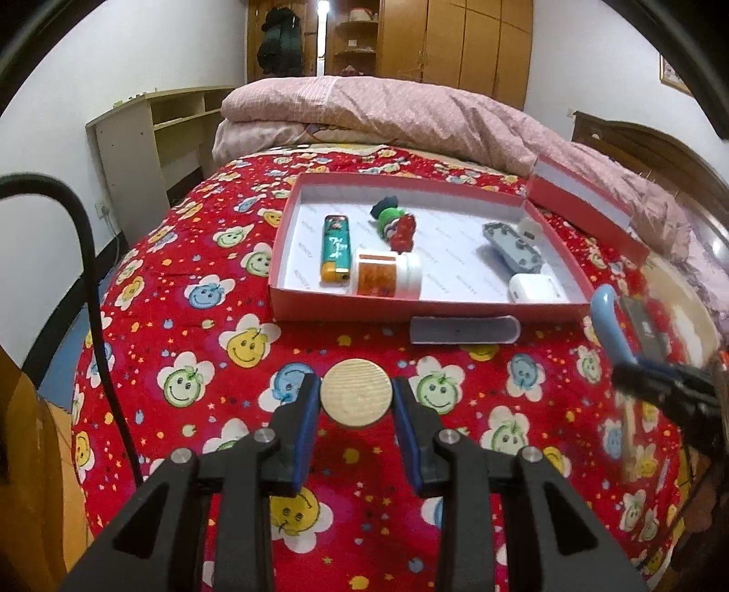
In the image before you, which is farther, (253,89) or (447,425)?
(253,89)

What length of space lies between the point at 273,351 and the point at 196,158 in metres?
2.151

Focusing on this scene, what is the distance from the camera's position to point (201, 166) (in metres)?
1.729

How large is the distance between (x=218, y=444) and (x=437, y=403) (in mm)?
130

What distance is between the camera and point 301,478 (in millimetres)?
71

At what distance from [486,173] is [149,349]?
0.639 metres

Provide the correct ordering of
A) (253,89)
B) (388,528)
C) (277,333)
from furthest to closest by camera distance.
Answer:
(253,89) → (277,333) → (388,528)

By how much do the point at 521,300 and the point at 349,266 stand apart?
143 millimetres

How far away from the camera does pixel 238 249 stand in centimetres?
22.7

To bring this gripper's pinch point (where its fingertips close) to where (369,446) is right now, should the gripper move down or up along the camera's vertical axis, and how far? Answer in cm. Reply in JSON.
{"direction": "down", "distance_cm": 3.9}

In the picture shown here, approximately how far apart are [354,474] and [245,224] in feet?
0.791

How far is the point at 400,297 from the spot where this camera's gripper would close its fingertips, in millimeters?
65

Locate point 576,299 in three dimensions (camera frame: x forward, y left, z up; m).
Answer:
(0.213, -0.223, 0.012)

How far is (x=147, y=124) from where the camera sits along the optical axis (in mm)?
714

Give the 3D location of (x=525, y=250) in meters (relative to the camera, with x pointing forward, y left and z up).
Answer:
(0.234, -0.171, 0.061)

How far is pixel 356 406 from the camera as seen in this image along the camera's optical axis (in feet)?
0.362

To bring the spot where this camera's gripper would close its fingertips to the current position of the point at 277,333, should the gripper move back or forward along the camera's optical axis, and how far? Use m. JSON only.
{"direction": "forward", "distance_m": 0.050}

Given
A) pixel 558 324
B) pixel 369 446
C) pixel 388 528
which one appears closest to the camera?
pixel 388 528

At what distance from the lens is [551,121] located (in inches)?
65.23

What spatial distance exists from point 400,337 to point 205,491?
149 millimetres

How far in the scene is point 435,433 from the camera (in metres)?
0.080

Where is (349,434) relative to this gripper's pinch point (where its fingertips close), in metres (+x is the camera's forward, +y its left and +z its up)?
(0.014, 0.002, -0.033)

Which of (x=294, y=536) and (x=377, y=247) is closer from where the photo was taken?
(x=294, y=536)

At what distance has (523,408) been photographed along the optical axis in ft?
0.508

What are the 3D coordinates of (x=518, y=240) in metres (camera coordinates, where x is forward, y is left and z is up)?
(0.237, -0.165, 0.071)

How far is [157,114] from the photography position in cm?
89.4
